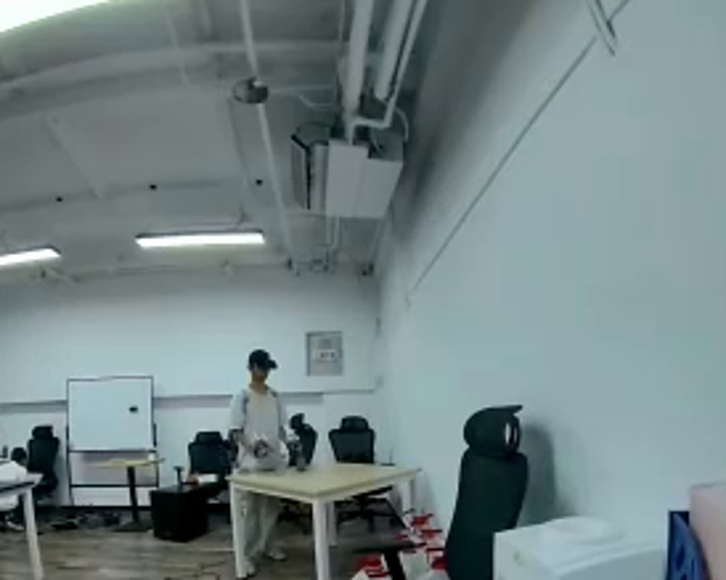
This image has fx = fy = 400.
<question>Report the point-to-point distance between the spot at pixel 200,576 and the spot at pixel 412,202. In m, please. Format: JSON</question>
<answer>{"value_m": 3.39}</answer>
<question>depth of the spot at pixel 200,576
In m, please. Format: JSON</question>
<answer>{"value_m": 2.39}</answer>
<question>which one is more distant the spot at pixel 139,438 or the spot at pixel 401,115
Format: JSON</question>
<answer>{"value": "spot at pixel 139,438"}</answer>
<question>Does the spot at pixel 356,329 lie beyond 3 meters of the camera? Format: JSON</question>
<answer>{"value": true}</answer>
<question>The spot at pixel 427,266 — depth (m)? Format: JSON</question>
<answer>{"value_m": 2.82}</answer>
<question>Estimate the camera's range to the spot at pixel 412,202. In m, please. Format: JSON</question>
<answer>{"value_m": 3.42}</answer>
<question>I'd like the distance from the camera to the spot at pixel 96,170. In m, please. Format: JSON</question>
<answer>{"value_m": 3.66}</answer>
